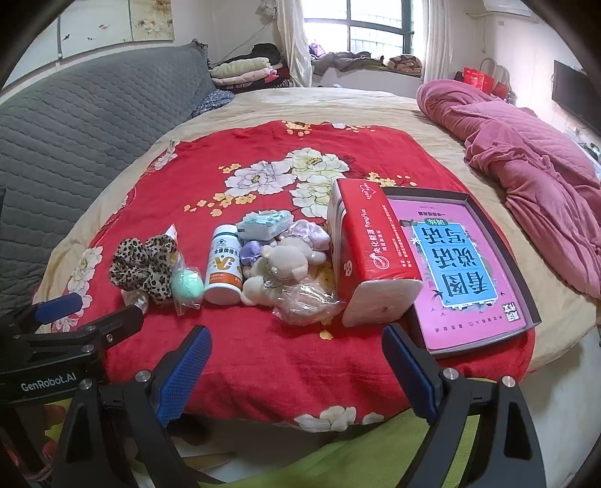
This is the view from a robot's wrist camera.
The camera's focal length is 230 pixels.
The real-world width of the white supplement bottle is close to 0.042 meters.
Looking through the camera, the cream plush toy is about 0.249 meters away.
Looking at the red floral blanket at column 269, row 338 and the pink book, the camera sits closer to the red floral blanket.
